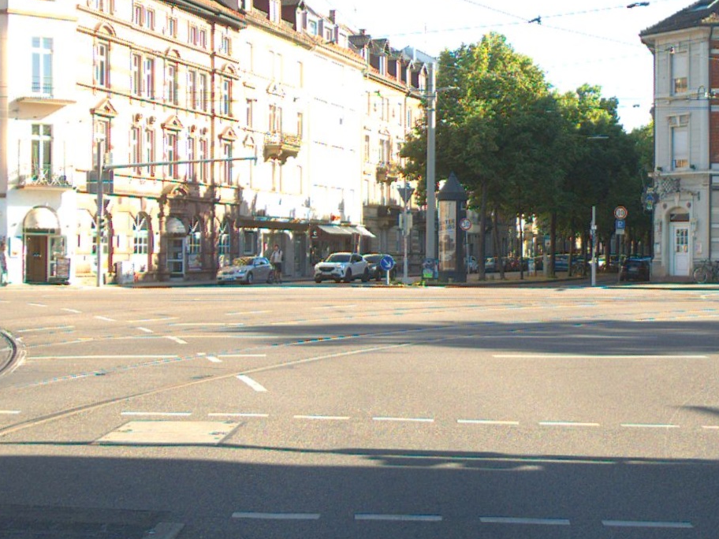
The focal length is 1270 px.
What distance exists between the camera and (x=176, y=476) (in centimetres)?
811

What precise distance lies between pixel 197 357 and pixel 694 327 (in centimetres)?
967

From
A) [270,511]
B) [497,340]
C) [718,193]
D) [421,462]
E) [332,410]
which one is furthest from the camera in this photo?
[718,193]

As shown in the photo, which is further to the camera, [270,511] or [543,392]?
[543,392]

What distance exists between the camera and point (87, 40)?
200 feet

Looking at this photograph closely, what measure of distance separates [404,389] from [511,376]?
1.78m

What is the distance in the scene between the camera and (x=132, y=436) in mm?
9480

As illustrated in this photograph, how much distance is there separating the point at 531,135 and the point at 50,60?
25.4 metres

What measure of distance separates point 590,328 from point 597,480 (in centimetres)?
1351

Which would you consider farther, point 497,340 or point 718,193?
point 718,193

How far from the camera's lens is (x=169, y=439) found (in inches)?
371

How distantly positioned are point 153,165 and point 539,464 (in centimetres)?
5131

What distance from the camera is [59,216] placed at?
193 feet

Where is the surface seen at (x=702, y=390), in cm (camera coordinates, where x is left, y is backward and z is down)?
(-356, -1302, 120)

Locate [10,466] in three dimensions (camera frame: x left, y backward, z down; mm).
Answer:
(2211, -8282, 1192)

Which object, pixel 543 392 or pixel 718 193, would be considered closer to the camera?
pixel 543 392

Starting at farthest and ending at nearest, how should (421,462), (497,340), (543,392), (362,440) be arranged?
(497,340)
(543,392)
(362,440)
(421,462)

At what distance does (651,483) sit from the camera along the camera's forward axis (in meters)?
8.06

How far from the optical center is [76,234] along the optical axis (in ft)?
196

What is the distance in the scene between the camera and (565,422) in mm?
10700

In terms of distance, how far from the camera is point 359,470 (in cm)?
836

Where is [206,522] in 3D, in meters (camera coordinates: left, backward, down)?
(0.82, -6.96, 1.30)

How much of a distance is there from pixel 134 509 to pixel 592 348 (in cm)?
1159
